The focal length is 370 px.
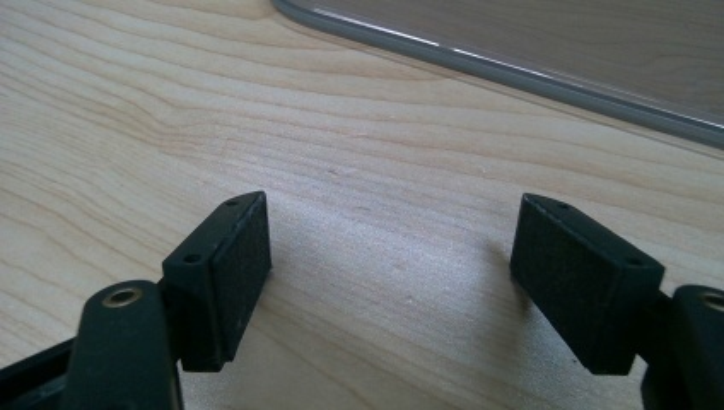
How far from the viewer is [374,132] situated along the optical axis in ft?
0.41

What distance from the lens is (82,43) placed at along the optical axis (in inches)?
5.84

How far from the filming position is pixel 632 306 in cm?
6.2

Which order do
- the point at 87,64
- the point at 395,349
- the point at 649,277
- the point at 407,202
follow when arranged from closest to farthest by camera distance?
the point at 649,277 → the point at 395,349 → the point at 407,202 → the point at 87,64

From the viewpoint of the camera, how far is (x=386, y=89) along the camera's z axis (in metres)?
0.14

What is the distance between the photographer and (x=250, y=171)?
0.12m

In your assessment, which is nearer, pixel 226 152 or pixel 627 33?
pixel 226 152

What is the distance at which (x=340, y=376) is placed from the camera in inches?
3.55

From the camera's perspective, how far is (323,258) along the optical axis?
105mm

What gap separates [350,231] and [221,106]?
6.7cm

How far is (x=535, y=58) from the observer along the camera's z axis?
0.463ft

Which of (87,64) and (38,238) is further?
(87,64)

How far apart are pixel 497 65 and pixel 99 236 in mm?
146

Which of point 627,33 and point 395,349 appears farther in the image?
point 627,33

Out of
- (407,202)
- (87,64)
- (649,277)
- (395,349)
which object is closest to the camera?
(649,277)

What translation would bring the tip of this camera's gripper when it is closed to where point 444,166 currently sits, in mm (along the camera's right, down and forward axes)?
(18, -19, 7)

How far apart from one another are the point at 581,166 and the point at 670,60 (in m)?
0.07

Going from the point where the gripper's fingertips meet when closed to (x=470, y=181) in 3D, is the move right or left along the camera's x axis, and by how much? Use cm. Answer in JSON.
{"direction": "right", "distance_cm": 2.5}

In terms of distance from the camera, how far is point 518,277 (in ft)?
0.33

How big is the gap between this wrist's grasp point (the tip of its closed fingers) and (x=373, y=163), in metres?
0.02

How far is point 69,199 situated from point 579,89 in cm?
17.5

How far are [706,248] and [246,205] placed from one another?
12.7 centimetres

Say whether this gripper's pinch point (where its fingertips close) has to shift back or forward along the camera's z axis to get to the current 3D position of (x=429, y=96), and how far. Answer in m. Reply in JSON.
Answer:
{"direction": "forward", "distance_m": 0.022}

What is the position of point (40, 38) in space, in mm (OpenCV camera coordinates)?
(-130, -67, 149)

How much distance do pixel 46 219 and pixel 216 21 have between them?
98 millimetres

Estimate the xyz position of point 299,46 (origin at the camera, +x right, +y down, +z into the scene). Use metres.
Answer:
(-0.024, -0.063, 0.147)

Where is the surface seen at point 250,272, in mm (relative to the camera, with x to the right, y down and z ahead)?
(-24, 14, 79)
